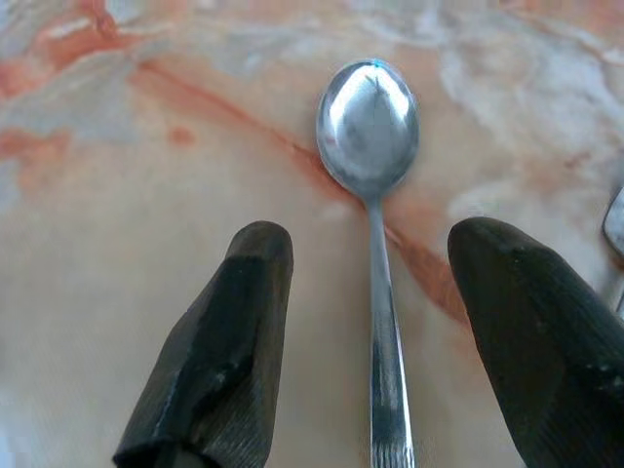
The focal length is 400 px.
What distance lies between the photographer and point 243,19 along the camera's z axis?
8.62 inches

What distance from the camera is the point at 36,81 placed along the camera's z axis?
205 mm

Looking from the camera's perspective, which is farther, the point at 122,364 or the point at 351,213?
the point at 351,213

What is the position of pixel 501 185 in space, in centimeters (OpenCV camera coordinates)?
(7.5, -1.6, 15.8)

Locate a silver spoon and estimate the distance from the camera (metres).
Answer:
(372, 194), 0.153 metres

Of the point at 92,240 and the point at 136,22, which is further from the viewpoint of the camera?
the point at 136,22

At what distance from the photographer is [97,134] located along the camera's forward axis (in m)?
0.184

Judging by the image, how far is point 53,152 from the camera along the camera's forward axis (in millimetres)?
180

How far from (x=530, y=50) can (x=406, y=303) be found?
14.9cm

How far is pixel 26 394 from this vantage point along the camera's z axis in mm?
130

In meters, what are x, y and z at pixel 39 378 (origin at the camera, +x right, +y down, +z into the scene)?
(-0.093, 0.052, 0.132)

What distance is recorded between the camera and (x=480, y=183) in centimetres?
15.9

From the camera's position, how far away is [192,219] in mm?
157

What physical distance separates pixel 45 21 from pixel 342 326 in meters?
0.246

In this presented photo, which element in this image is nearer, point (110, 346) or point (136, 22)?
point (110, 346)

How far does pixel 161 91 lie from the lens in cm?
19.5

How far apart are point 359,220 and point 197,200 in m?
0.067

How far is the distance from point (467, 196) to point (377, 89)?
0.180 feet
